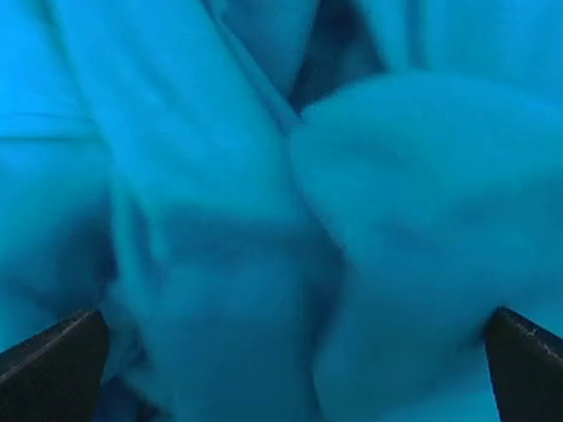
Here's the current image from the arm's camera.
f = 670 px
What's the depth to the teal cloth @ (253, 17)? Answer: 13.6 cm
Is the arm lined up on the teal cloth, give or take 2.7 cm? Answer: no
